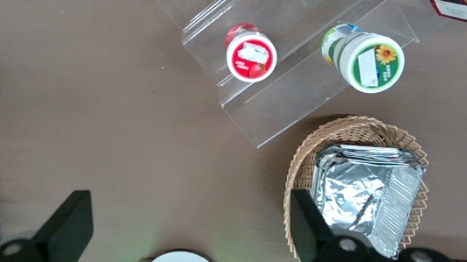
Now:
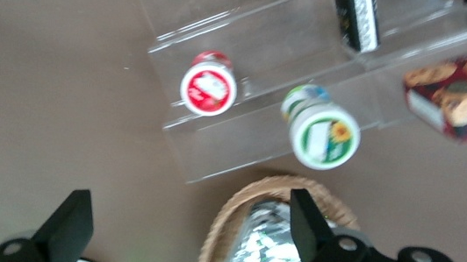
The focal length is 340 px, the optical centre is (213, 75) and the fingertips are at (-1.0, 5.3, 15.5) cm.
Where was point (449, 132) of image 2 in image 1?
out of view
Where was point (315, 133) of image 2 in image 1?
[363, 62]
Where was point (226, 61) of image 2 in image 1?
[256, 29]
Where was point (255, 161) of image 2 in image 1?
[311, 110]
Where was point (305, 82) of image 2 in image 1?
[334, 24]
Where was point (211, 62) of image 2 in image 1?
[245, 33]
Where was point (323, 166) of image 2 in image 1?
[380, 89]
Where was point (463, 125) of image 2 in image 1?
out of view
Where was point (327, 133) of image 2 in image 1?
[374, 59]
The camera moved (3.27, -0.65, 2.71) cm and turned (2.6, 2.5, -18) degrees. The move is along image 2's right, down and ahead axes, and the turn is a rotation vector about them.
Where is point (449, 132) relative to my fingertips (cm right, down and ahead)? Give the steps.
Same point in image 1: out of view, so can't triangulate
Depth ≈ 29.3 cm
Right of the camera ≈ 20.6 cm
Down from the camera ≈ 5.0 cm
Offset = (right, down, depth) - fingertips = (20.6, 5.0, 29.3) - (-1.0, 5.3, 15.5) = (21.6, -0.3, 13.8) cm
Between the fingers? no
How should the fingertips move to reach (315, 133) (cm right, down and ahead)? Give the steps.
Same point in image 1: (363, 62)
Lens distortion: small
Without the rotation = (363, 62) rotated by (-2.6, -2.5, 18) degrees = (341, 121)
Disparity in x = 341 - 315 = 26 px
Pixels from centre = 341 - 213 = 128 px
Depth = (focal length × move right - pixels from centre × move ahead) / disparity = (340 × 3.27 - 128 × 2.71) / 26 = (1111.8 - 346.88) / 26 = 764.92 / 26 = 29.4 cm
Right of the camera = (x - centre x) × depth / focal length = (315 - 213) × 29.4 / 340 = 8.8 cm
Down from the camera = (y - centre y) × depth / focal length = (133 - 75) × 29.4 / 340 = 5.0 cm
Offset = (right, down, depth) - fingertips = (8.8, 5.0, 29.4) - (-1.0, 5.3, 15.5) = (9.8, -0.3, 13.9) cm
Between the fingers? no
